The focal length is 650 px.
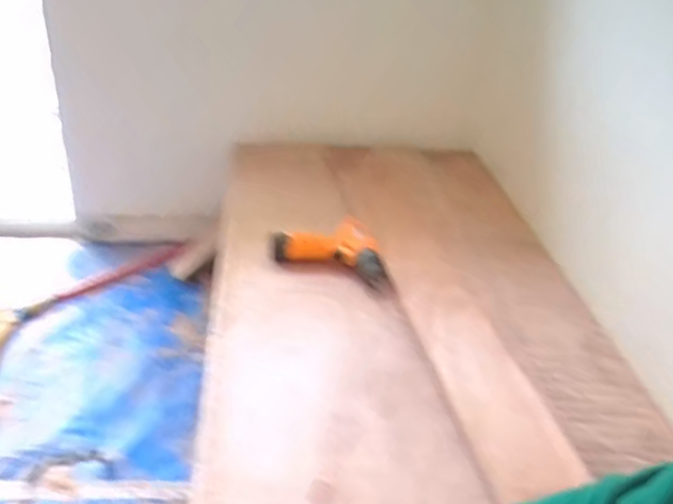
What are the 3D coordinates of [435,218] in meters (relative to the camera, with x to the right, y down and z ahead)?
(0.206, -0.069, 1.348)

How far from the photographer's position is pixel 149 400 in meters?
1.376

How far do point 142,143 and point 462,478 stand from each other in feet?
4.118

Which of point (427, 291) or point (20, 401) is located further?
point (20, 401)

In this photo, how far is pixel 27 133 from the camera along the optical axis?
1.750m

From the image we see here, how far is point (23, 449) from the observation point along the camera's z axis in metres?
1.235

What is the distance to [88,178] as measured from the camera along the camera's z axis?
181.0 centimetres

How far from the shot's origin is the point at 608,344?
1089 millimetres

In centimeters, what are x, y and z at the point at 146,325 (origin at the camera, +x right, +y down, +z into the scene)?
(-46.4, 18.0, 158.1)

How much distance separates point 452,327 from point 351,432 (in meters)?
0.293

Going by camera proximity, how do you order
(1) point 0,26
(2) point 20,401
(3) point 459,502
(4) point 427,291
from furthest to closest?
(1) point 0,26
(2) point 20,401
(4) point 427,291
(3) point 459,502

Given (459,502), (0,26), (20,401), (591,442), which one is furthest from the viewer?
(0,26)

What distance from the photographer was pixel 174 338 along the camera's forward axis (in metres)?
1.549

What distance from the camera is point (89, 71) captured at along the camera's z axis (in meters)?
1.655

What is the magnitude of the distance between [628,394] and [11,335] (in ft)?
4.263

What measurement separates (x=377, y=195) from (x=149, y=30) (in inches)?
27.96

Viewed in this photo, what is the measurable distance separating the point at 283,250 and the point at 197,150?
1.767ft

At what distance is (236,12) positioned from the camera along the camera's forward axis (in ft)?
5.369

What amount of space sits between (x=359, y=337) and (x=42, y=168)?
118.7cm

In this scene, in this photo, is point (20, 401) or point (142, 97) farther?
point (142, 97)

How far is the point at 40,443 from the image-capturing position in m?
1.253

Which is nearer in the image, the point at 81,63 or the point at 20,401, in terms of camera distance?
the point at 20,401

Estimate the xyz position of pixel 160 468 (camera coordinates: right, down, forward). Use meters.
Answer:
(-0.334, 0.411, 1.230)
